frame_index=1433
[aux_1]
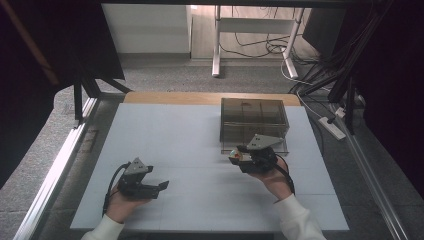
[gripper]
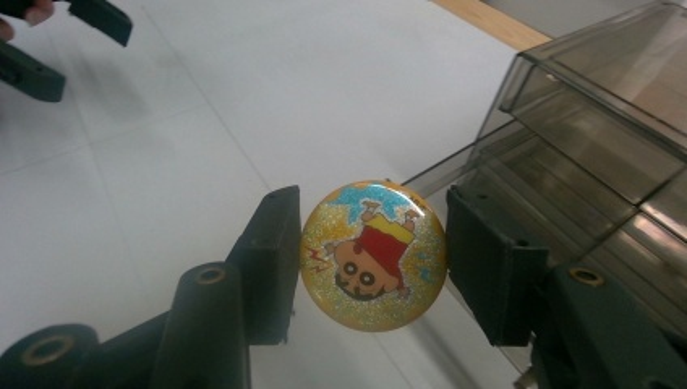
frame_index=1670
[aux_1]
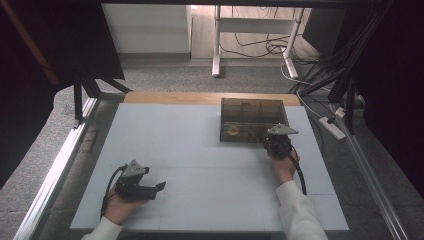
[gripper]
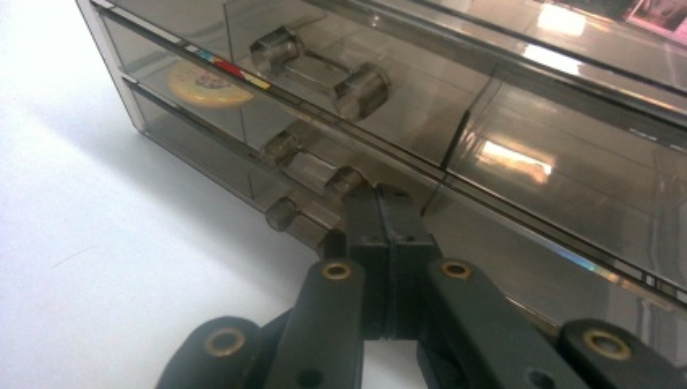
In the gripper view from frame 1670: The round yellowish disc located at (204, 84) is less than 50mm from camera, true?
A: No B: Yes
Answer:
A
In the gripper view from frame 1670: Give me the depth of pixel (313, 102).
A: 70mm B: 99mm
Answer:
B
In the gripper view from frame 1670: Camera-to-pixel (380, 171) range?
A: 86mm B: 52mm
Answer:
A
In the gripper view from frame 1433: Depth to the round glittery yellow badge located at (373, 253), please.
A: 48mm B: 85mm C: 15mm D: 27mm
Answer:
B
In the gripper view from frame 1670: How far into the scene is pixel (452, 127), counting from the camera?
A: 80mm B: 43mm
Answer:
A
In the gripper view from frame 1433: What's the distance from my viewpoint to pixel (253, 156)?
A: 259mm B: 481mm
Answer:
A
